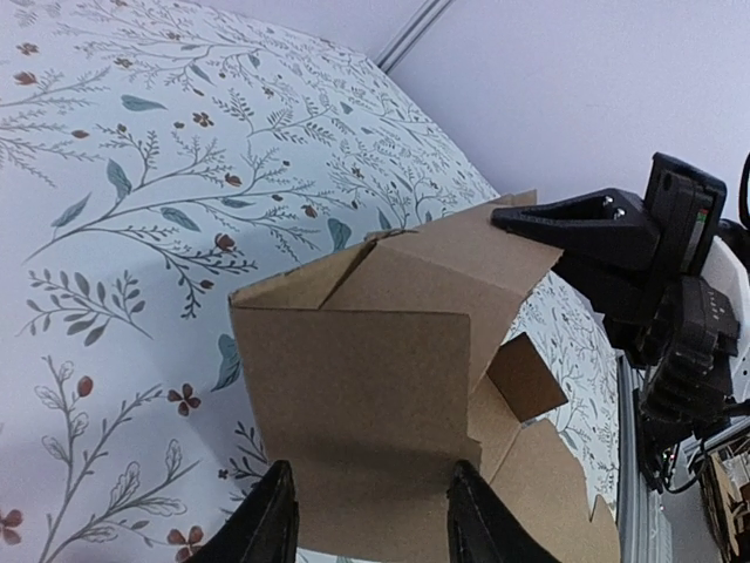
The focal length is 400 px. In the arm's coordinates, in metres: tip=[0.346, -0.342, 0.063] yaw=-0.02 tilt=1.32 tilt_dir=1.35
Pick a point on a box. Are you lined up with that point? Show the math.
Box: pixel (381, 375)
Where the gripper would land if lowered straight down: (338, 494)
Error right in the picture ~ -0.012 m, ignoring height (the point only appears right of the landing spot because of the viewpoint)
Error up in the picture ~ 0.019 m
Picture right, in the arm's axes = (cos(yaw), sin(yaw)) = (cos(-0.02), sin(-0.02)) = (1.000, -0.020)
Picture up, in the arm's axes = (-sin(yaw), cos(yaw)) = (0.020, 1.000)
Move = error right * picture right + error up * picture up = -0.012 * (1.000, -0.020) + 0.019 * (0.020, 1.000) = (-0.012, 0.019) m
New position = tip + move = (0.346, -0.342) + (-0.012, 0.019) = (0.334, -0.323) m
Length of the move = sqrt((-0.012)**2 + 0.019**2) = 0.022 m
Lined up (within 0.02 m)? 0.022 >= 0.02, so no
